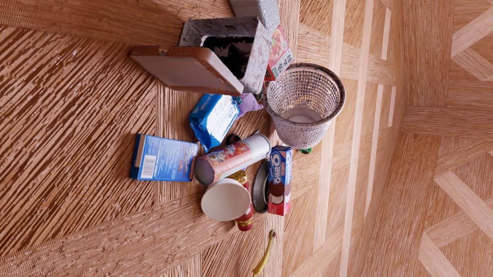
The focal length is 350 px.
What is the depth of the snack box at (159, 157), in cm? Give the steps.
Edge pixels: (133, 155), (193, 166)
True size parallel to the image plane ≈ 12.4 cm
Apparent size = √((193 − 133)² + (166 − 155)²) = 61 px
Depth = focal length × true size ÷ apparent size = 350 × 12.4 ÷ 61 = 71.1 cm
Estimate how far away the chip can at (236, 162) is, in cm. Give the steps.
Edge pixels: (195, 175), (269, 140)
True size parallel to the image plane ≈ 19.9 cm
Apparent size = √((269 − 195)² + (175 − 140)²) = 82 px
Depth = focal length × true size ÷ apparent size = 350 × 19.9 ÷ 82 = 84.9 cm
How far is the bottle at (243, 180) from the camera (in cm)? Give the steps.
Edge pixels: (235, 172), (248, 230)
True size parallel to the image plane ≈ 15.9 cm
Apparent size = √((248 − 235)² + (230 − 172)²) = 59 px
Depth = focal length × true size ÷ apparent size = 350 × 15.9 ÷ 59 = 94.3 cm
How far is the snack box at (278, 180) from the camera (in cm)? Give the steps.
Edge pixels: (281, 145), (278, 214)
True size parallel to the image plane ≈ 21.1 cm
Apparent size = √((281 − 278)² + (214 − 145)²) = 69 px
Depth = focal length × true size ÷ apparent size = 350 × 21.1 ÷ 69 = 107.0 cm
